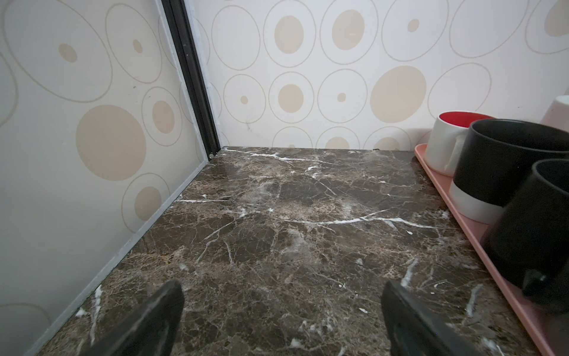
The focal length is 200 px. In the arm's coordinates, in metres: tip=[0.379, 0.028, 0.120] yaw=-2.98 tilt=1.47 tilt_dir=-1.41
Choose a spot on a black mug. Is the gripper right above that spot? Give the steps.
Black mug: at (504, 146)
Spot straight below the gripper: below the picture
Error right in the picture ≈ 0.233 m
Error up in the picture ≈ 0.133 m
Picture right, in the arm's axes = (cos(yaw), sin(yaw)) = (cos(-2.98), sin(-2.98)) = (-0.987, -0.161)
Picture up, in the arm's axes = (-sin(yaw), cos(yaw)) = (0.161, -0.987)
Move = error right · picture right + error up · picture up = 0.233 · (-0.987, -0.161) + 0.133 · (0.161, -0.987) = (-0.209, -0.169) m
New position = tip + move = (0.379, 0.028) + (-0.209, -0.169) = (0.170, -0.141) m
Distance to move = √((-0.209)² + (-0.169)²) = 0.269 m
Lined up (within 0.02 m)? 0.269 ≥ 0.02, so no
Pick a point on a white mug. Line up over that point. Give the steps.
White mug: at (449, 131)
Spot straight below the gripper: below the picture
Error right in the picture ≈ 0.257 m
Error up in the picture ≈ 0.234 m
Picture right, in the arm's axes = (cos(yaw), sin(yaw)) = (cos(-2.98), sin(-2.98)) = (-0.987, -0.161)
Picture up, in the arm's axes = (-sin(yaw), cos(yaw)) = (0.161, -0.987)
Move = error right · picture right + error up · picture up = 0.257 · (-0.987, -0.161) + 0.234 · (0.161, -0.987) = (-0.216, -0.272) m
New position = tip + move = (0.379, 0.028) + (-0.216, -0.272) = (0.163, -0.244) m
Distance to move = √((-0.216)² + (-0.272)²) = 0.347 m
Lined up before the move (within 0.02 m)? 0.347 ≥ 0.02, so no
